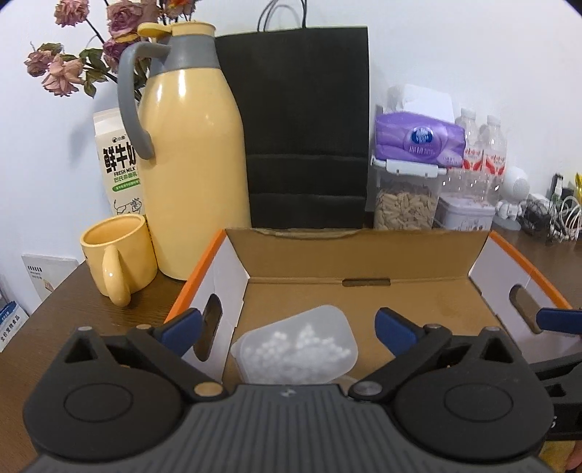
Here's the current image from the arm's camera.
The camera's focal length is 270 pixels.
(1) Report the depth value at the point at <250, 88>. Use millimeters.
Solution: Close to 350 mm.
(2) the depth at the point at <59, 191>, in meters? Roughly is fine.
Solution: Its depth is about 0.56 m.
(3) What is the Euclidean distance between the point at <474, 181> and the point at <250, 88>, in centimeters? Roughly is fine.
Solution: Roughly 43 cm in a straight line.
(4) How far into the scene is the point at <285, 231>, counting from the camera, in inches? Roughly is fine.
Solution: Maybe 11 in.
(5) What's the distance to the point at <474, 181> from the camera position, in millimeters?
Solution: Somewhere near 421 mm.
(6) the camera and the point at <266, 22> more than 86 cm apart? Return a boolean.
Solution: False
